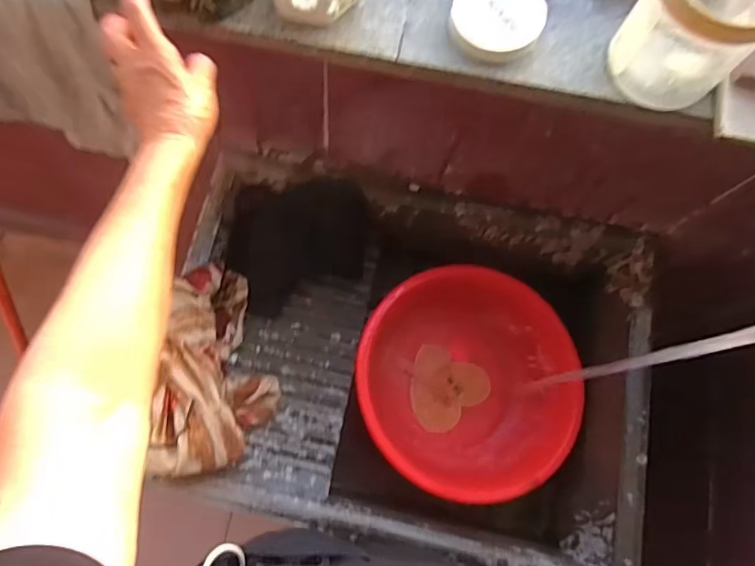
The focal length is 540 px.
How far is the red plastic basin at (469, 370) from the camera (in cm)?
76.4
